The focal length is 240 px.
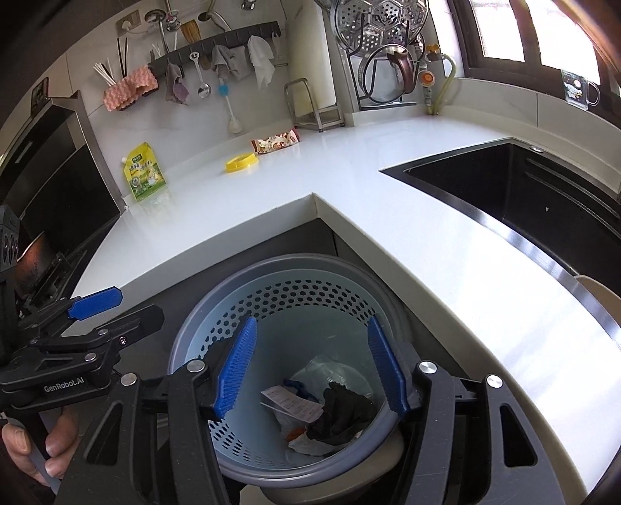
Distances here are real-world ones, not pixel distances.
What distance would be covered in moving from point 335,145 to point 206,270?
34.1 centimetres

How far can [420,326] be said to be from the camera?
19.5cm

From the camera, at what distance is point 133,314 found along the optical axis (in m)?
0.117

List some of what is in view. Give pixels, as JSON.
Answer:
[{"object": "dark sink", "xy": [516, 186]}]

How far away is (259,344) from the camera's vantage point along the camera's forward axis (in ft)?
1.208

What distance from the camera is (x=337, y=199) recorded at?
256 millimetres

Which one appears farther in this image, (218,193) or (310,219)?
(218,193)

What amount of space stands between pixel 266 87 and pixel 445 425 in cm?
87.9

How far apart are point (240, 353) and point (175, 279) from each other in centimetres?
23.1

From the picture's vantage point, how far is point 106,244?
41.6 cm

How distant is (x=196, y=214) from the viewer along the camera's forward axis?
13.35 inches

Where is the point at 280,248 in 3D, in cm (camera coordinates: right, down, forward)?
(-4.1, -2.2, 31.9)

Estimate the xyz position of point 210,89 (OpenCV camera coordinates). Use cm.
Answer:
(-31.3, -54.0, 54.0)

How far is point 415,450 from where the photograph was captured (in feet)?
0.141

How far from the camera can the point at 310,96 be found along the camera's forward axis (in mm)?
513

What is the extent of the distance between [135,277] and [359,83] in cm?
63.8

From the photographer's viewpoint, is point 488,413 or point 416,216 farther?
point 416,216

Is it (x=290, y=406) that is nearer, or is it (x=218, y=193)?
(x=290, y=406)
